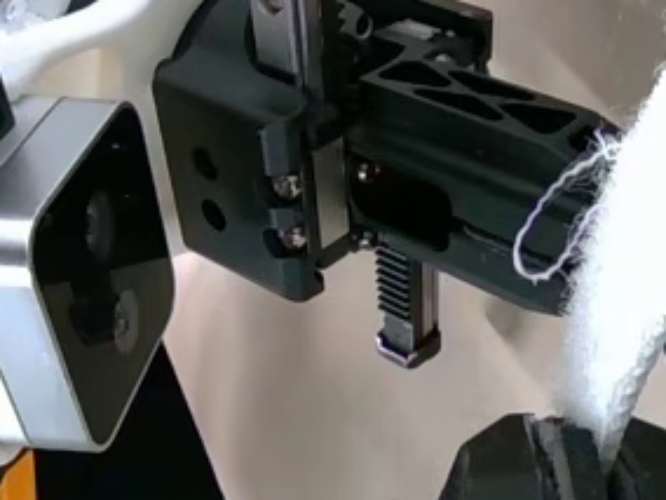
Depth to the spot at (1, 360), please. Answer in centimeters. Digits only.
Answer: 12.8
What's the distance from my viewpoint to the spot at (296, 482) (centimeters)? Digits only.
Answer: 29.8
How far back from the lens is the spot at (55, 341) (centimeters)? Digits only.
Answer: 12.5
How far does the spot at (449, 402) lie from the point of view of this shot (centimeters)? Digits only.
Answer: 23.0
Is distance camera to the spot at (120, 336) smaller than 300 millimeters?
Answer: Yes.
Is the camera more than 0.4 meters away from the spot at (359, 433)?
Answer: No.
